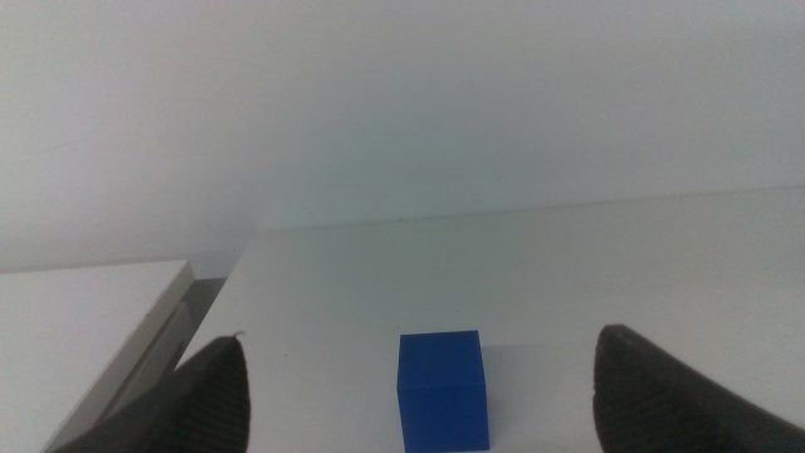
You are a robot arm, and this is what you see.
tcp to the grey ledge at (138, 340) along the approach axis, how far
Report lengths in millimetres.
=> about 317 millimetres
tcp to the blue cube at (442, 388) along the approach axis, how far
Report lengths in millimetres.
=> about 157 millimetres
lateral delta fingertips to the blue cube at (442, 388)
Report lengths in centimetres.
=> right by 2 centimetres
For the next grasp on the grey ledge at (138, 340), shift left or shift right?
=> left
